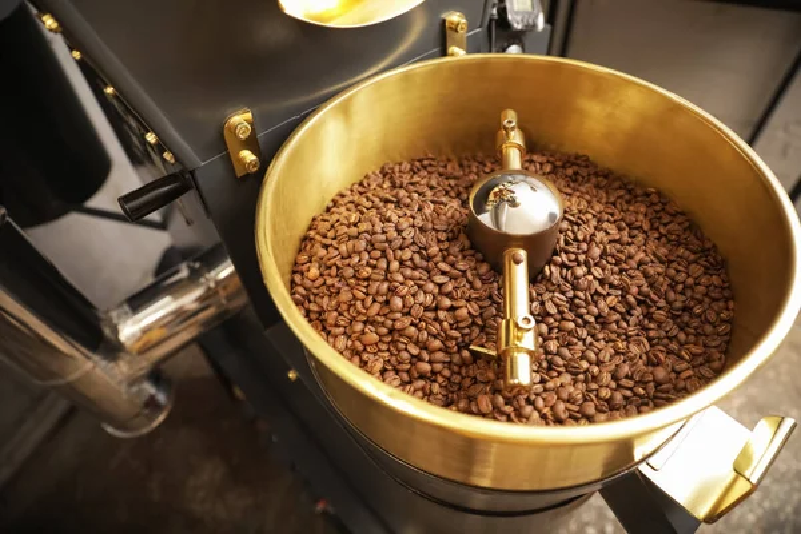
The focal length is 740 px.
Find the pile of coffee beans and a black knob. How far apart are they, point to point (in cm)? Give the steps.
Pile of coffee beans: at (585, 298), depth ≈ 47.1 cm
Black knob: at (155, 195), depth ≈ 45.8 cm
Offset in the image plane ≈ 27.8 cm
Depth offset = 47.1 - 45.8 = 1.3 cm
Distance = √(offset in the image plane² + depth offset²) = √(27.8² + 1.3²) = 27.8 cm
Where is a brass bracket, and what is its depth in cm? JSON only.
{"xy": [716, 461], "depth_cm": 47.0}
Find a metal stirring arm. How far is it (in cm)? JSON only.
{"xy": [513, 262], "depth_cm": 44.0}
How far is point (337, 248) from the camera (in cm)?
50.2
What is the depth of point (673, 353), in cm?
45.9
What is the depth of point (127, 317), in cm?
62.7
